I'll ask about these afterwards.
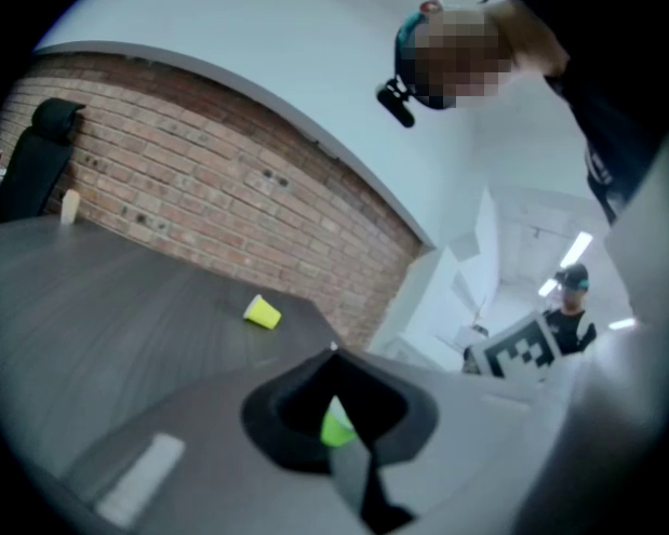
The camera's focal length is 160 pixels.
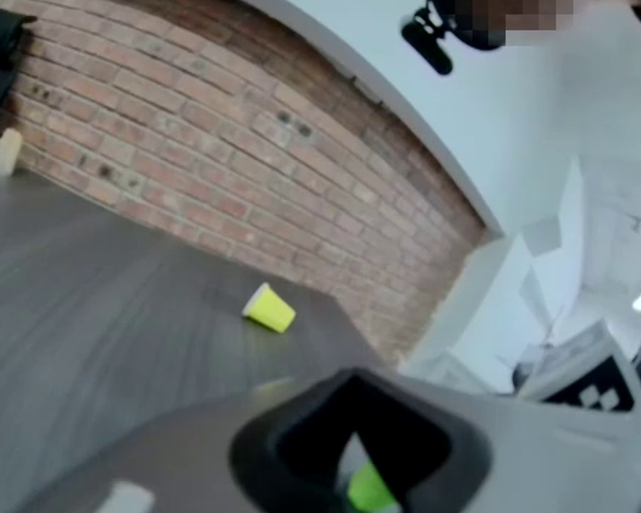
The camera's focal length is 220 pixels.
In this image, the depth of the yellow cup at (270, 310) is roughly 15.3 in.
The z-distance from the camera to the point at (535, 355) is 48.8 in.
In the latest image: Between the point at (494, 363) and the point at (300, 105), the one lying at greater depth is the point at (494, 363).
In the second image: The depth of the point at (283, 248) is 26.4 in.
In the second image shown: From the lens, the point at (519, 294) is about 59.1 in away.
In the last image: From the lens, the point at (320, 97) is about 22.0 in away.
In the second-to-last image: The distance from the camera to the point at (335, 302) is 35.0 in.
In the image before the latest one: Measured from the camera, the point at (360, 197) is 30.6 in away.
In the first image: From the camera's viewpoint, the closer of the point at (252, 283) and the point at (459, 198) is the point at (252, 283).
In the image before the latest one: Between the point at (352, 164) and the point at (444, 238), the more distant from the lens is the point at (444, 238).
